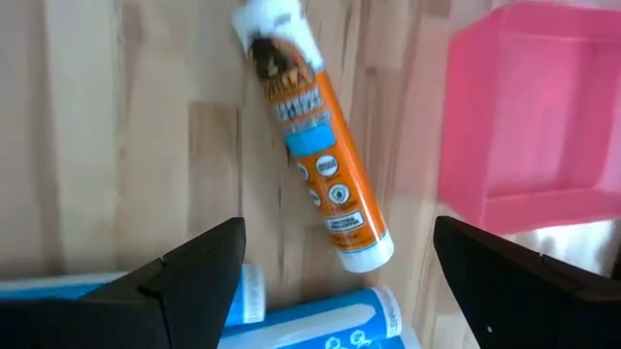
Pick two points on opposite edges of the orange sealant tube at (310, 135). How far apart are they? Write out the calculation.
Real size ≈ 4.6 cm
Endpoints: (287, 145), (344, 121)
Apparent size = sqrt((344 - 287)^2 + (145 - 121)^2) = 62 px
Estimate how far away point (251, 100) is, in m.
0.250
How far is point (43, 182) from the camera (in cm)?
21.7
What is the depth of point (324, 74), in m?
0.222
